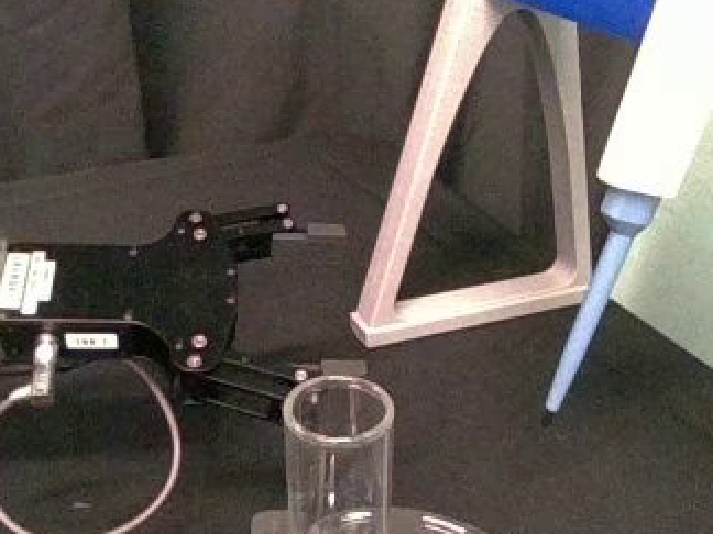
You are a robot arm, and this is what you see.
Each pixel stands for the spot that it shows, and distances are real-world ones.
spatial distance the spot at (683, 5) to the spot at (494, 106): 55.9 cm
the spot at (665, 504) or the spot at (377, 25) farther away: the spot at (377, 25)
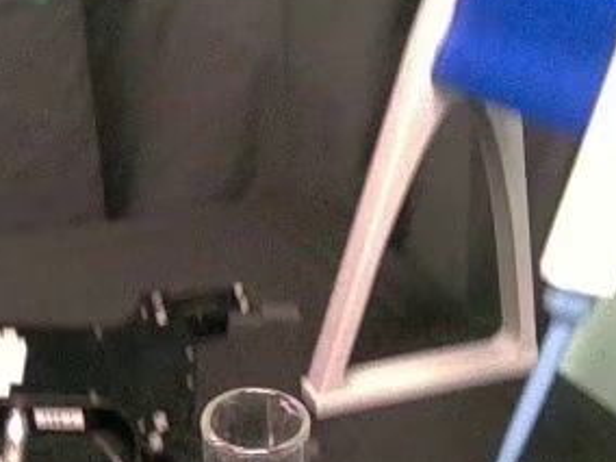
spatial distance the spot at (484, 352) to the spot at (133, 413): 31.1 cm
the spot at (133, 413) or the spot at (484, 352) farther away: the spot at (484, 352)
